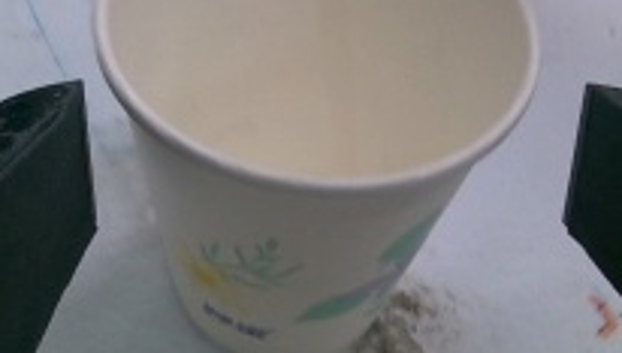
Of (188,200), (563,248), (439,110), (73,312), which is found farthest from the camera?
(563,248)

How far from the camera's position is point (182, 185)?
3.39 inches

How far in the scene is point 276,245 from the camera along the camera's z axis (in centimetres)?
9.0

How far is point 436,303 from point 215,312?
59 millimetres

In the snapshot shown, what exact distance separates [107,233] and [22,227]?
9.1cm

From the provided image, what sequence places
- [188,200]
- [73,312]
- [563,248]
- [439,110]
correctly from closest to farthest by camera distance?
1. [188,200]
2. [439,110]
3. [73,312]
4. [563,248]

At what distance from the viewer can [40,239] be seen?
0.270ft

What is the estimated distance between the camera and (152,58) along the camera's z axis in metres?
0.101

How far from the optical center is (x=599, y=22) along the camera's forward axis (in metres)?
0.246

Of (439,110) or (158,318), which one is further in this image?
(158,318)

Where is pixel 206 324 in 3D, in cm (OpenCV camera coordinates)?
(-2.3, 3.2, 14.6)

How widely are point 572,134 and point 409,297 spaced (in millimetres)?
82

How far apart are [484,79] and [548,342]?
88 mm

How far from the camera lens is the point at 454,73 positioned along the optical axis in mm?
109

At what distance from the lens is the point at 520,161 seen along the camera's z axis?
7.82 inches

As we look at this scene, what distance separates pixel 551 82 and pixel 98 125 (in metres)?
0.147

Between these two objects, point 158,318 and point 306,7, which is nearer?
point 306,7

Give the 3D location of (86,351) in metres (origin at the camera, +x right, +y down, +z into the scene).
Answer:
(-0.051, 0.039, 0.148)

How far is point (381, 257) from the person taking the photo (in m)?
0.098

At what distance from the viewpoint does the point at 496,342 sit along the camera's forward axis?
0.162 metres

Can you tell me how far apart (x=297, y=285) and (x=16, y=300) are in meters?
0.050

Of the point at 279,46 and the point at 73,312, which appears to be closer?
the point at 279,46

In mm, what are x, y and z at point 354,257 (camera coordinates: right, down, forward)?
(6, 11, 94)
